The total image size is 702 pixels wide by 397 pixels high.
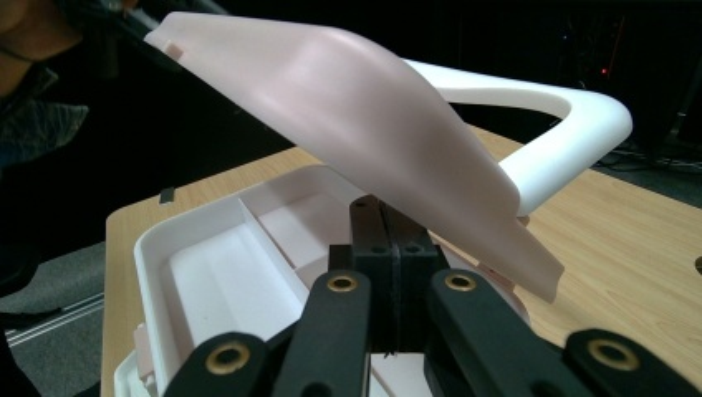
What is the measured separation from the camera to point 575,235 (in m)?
0.380

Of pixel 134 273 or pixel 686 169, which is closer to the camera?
pixel 134 273

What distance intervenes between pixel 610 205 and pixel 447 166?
435 mm

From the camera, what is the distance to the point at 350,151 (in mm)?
72

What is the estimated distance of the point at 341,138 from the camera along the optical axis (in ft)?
0.234

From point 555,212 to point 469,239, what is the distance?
387 mm

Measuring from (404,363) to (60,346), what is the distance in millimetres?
1546

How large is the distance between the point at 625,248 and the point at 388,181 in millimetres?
393

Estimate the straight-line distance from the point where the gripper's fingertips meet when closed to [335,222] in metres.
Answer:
0.171

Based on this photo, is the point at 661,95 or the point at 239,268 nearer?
the point at 239,268

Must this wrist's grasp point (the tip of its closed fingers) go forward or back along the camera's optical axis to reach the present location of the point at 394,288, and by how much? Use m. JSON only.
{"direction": "back", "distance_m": 0.033}

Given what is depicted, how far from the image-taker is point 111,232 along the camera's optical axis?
1.637 feet

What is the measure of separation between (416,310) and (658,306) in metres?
0.334

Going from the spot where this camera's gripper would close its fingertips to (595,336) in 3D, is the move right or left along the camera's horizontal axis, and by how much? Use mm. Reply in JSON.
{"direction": "right", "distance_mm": 29}

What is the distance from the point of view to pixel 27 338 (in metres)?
1.290

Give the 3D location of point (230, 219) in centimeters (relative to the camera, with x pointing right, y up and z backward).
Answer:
(-9.4, -1.7, -28.3)

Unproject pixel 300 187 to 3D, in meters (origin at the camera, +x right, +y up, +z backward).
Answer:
(-0.042, 0.009, -0.305)

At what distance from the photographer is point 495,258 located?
0.100m

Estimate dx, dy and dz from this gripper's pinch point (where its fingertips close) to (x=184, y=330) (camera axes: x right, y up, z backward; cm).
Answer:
(-10.5, -7.0, -9.5)

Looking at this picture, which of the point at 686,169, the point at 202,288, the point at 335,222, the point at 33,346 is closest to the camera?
the point at 202,288

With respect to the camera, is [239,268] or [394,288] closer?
[394,288]

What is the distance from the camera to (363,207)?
108mm

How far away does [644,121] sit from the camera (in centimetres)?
163.5

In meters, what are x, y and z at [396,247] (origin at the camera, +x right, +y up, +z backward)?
(0.010, -0.011, -0.082)

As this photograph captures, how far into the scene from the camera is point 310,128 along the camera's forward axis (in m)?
0.072

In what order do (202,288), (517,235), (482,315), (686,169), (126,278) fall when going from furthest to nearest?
(686,169) > (126,278) > (202,288) > (517,235) > (482,315)
